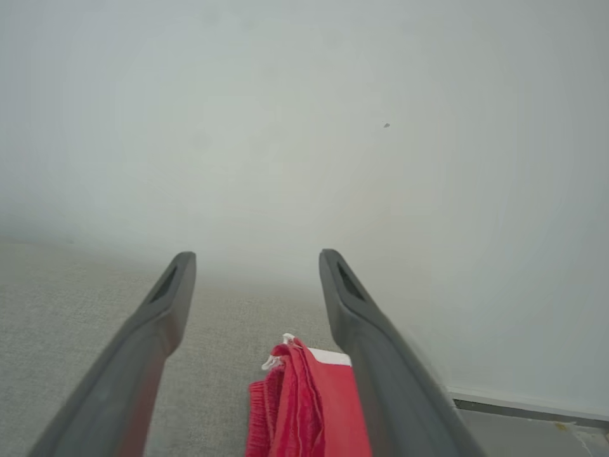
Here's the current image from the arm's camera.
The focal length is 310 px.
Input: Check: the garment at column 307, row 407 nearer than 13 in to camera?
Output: yes
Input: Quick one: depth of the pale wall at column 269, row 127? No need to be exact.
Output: 15 in
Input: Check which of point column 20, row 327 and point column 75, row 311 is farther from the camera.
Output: point column 75, row 311
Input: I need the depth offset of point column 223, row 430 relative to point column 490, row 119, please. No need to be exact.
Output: -8 in
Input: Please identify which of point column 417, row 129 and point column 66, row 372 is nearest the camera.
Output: point column 66, row 372
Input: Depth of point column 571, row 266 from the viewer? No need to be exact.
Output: 20 in
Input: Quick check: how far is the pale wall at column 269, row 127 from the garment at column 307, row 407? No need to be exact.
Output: 12 in
